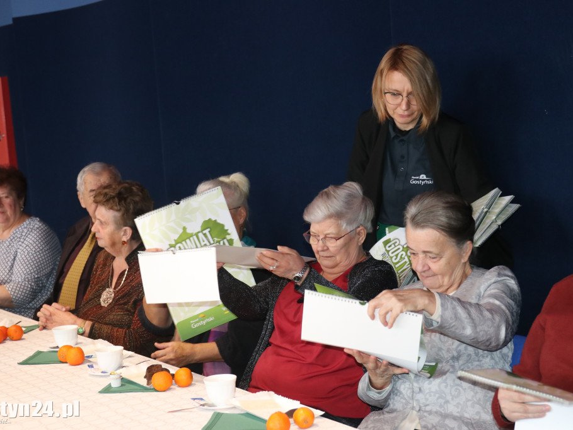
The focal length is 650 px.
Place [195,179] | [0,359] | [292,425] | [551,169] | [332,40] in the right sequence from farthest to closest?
[195,179], [332,40], [551,169], [0,359], [292,425]

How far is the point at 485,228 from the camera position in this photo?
93.4 inches

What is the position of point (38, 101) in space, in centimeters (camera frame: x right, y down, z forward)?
(-235, -107, 609)

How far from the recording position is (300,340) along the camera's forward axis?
96.5 inches

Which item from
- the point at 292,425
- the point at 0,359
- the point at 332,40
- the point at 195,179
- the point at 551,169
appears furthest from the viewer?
the point at 195,179

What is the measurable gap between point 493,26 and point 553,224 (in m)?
0.91

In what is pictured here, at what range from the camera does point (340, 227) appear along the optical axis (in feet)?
8.27

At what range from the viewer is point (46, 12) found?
5812mm

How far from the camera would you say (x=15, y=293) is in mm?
3723

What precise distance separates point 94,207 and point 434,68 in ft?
7.00

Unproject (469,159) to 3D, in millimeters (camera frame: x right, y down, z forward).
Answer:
(764, -233, 2705)

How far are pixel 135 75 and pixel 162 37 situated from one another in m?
0.48

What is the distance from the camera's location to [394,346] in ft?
5.77

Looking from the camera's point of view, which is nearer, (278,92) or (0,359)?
(0,359)

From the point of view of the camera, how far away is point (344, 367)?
2359 mm

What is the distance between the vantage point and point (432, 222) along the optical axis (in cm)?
214

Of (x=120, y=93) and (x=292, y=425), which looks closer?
(x=292, y=425)

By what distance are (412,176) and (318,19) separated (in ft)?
4.53

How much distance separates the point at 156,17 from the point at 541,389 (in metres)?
4.17

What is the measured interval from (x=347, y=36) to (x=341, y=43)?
6cm

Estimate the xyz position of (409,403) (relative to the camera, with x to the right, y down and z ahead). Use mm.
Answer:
(403, 619, 2122)

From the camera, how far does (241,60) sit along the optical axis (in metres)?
4.26

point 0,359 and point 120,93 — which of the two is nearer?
point 0,359
